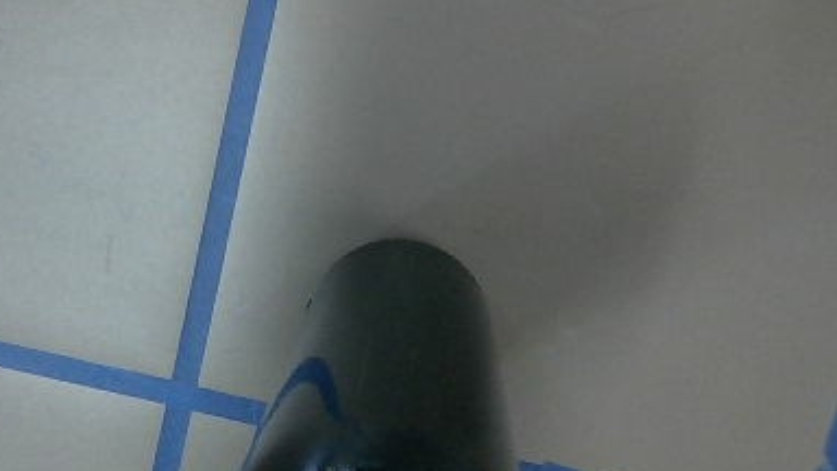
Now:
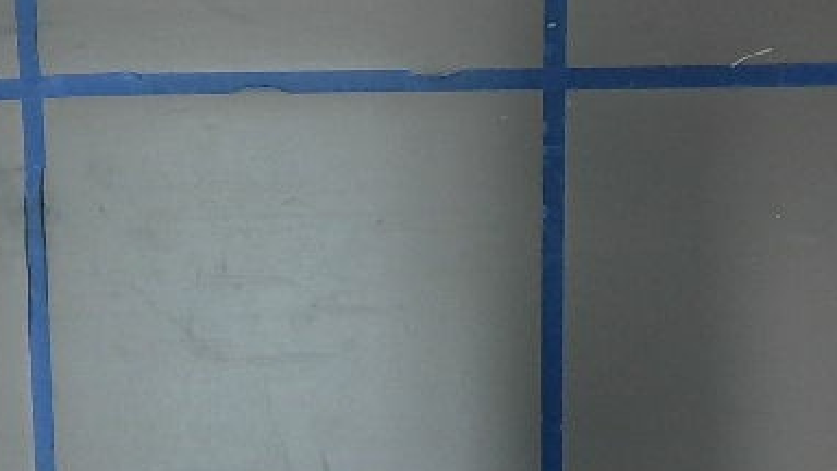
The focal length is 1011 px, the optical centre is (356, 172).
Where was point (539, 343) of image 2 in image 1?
[228, 86]
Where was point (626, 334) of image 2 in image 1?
[338, 98]
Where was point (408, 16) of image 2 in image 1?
out of view
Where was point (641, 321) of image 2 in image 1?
[361, 86]
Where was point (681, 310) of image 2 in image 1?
[412, 83]
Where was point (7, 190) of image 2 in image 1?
out of view
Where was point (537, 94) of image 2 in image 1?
out of view
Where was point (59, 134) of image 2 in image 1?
out of view
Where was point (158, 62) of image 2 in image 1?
out of view
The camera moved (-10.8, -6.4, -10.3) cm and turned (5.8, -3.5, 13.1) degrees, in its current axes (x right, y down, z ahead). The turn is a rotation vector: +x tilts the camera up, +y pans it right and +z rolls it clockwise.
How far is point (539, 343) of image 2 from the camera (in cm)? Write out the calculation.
Same point in image 1: (228, 86)
Lens distortion: small
Without the rotation = (228, 86) rotated by (-5.8, 3.5, -13.1) degrees = (286, 212)
Shift in x = 286 - 539 = -253 px
Pixels from centre = 286 - 356 = -70 px
Depth = (focal length * move right - pixels from centre * move ahead) / shift = (1011 * (-10.8) - (-70) * (-10.3)) / (-253) = (-10918.8 - 721) / (-253) = -11639.8 / (-253) = 46.0 cm
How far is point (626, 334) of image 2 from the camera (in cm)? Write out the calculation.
Same point in image 1: (338, 98)
Lens distortion: small
Without the rotation = (338, 98) rotated by (-5.8, 3.5, -13.1) degrees = (395, 199)
Shift in x = 395 - 626 = -231 px
Pixels from centre = 395 - 356 = 39 px
Depth = (focal length * move right - pixels from centre * move ahead) / shift = (1011 * (-10.8) - 39 * (-10.3)) / (-231) = (-10918.8 - (-401.7)) / (-231) = -10517.1 / (-231) = 45.5 cm
